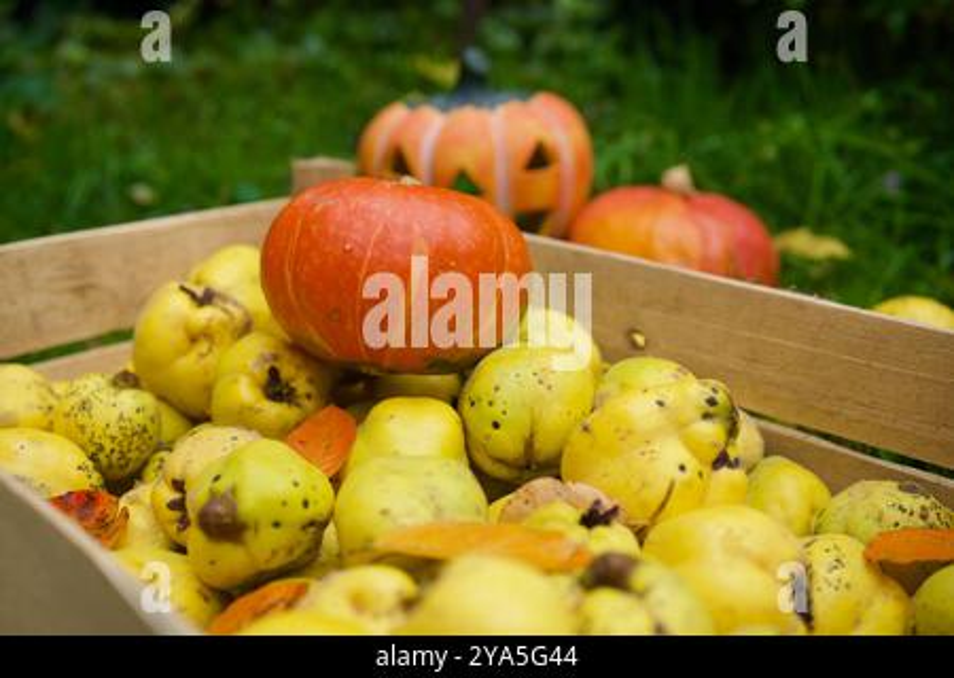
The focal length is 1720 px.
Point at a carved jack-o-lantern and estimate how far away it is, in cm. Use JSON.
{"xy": [490, 153], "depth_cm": 130.5}
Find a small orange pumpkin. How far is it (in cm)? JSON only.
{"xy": [391, 246], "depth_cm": 91.3}
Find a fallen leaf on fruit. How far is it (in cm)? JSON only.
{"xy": [488, 543], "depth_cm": 76.5}
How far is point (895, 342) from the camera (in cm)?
94.2
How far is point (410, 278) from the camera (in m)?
0.914
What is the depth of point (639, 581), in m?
0.727
